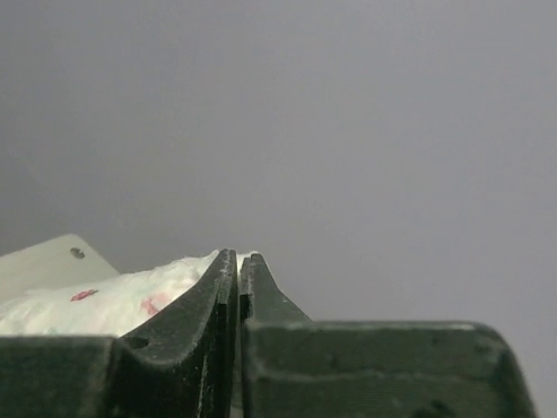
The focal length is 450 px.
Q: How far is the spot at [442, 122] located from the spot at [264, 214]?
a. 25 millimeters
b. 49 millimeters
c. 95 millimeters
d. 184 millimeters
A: d.
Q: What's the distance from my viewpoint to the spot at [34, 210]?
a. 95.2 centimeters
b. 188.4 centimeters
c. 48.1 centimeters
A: c.
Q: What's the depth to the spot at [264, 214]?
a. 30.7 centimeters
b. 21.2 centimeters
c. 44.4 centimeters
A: c.
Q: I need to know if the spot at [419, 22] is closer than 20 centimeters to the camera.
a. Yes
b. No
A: b.
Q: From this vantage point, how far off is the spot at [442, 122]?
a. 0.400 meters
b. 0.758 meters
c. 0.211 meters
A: a.
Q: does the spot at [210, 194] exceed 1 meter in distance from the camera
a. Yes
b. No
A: b.
